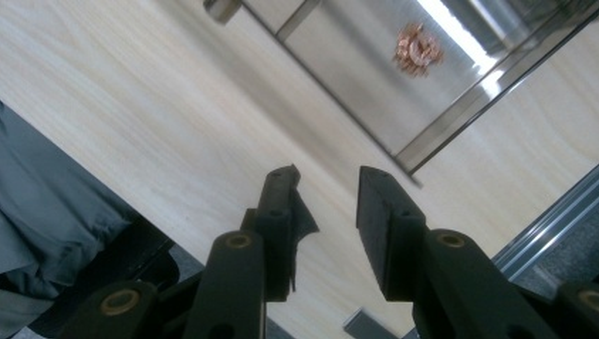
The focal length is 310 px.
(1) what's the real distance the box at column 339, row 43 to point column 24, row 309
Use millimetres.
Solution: 391mm
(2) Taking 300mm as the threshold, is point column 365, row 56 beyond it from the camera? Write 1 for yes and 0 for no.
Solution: 0
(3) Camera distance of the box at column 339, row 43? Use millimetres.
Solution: 191mm
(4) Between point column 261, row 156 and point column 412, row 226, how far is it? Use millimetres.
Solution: 143mm
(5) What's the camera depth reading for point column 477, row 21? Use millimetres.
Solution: 188mm
